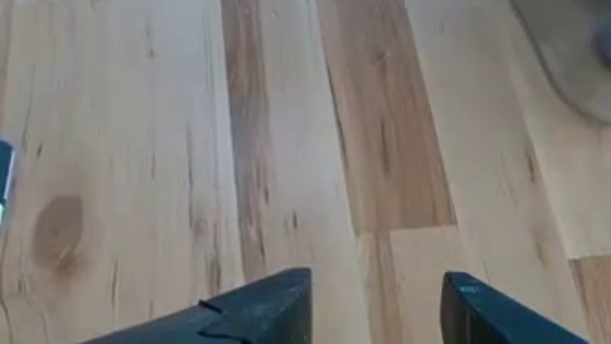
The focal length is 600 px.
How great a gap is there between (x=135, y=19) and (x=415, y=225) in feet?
0.502

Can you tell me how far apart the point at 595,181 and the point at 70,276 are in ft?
0.732

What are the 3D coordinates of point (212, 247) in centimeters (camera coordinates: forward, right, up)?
(22.8, -3.5, -2.9)

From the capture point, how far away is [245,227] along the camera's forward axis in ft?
0.766

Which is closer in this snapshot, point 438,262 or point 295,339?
point 295,339

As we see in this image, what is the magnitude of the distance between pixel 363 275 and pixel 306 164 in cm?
5.2

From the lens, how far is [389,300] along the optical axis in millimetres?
227

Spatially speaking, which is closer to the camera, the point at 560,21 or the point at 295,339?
the point at 295,339

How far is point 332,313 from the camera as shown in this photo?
22.2cm

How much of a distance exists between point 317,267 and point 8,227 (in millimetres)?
116

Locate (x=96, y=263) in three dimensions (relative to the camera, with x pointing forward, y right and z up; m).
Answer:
(0.221, -0.076, -0.034)

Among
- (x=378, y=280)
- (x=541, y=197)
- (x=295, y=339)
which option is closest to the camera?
(x=295, y=339)

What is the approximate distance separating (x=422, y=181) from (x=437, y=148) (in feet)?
0.060

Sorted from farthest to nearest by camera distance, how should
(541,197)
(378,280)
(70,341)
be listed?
(541,197)
(378,280)
(70,341)

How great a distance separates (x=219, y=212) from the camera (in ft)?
0.771

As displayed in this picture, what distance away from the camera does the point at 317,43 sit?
278mm

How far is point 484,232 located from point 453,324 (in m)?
0.159

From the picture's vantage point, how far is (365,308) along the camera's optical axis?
0.737 ft

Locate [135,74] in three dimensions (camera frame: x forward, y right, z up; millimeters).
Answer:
(258, -72, 41)

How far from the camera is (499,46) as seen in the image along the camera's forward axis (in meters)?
0.291

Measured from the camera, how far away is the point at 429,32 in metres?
0.289

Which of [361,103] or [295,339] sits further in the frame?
[361,103]

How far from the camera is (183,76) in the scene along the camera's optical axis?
26.1cm
